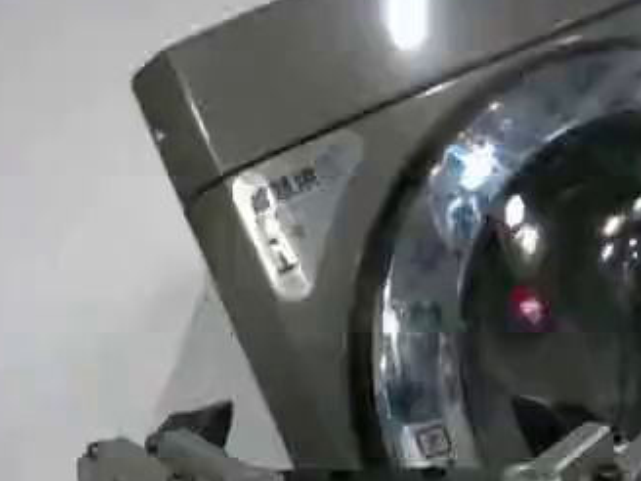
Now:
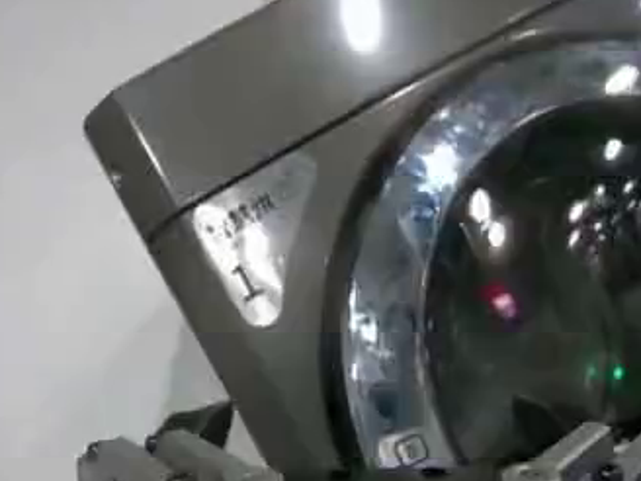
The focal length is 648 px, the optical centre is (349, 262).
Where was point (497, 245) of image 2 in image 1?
[529, 251]
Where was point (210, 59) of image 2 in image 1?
[266, 28]
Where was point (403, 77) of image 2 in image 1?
[458, 65]
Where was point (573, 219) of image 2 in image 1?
[607, 233]
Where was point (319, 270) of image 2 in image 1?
[356, 252]
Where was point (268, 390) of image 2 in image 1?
[294, 362]
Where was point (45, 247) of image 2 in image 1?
[71, 209]
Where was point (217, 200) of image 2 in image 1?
[260, 169]
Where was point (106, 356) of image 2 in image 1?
[120, 324]
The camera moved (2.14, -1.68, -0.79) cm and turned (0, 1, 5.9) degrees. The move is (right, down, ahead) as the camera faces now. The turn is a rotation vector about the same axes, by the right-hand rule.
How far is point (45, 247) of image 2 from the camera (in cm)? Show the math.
Same point in image 1: (71, 209)
Lens distortion: small
Without the rotation = (71, 209) rotated by (0, -1, -5.9) degrees = (54, 238)
Parallax in x = 54 - 45 = 9 px, too small to triangulate
Depth: about 133.8 cm
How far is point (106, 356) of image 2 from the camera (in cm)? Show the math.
Same point in image 1: (120, 324)
Lens distortion: small
Without the rotation = (120, 324) rotated by (0, -1, -5.9) degrees = (115, 348)
Parallax in x = 115 - 106 = 9 px, too small to triangulate
Depth: about 130.2 cm
